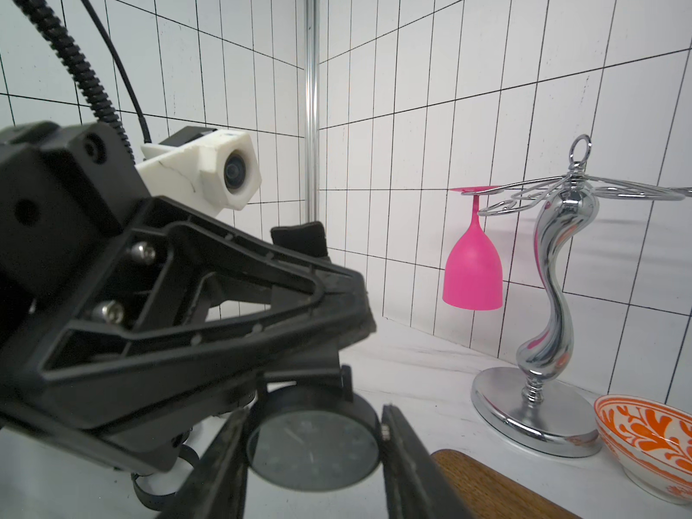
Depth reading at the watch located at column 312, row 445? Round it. It's about 3 in away.
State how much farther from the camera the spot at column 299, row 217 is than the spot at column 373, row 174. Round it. Around 5 in deeper.
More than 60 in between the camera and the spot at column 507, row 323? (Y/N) N
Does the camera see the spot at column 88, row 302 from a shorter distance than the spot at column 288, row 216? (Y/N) Y
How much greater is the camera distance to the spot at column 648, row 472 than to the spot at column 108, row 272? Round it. Around 10 in deeper.
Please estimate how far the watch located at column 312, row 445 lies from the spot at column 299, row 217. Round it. roughly 32 in
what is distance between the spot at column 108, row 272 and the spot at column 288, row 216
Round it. Around 31 in, point to point.
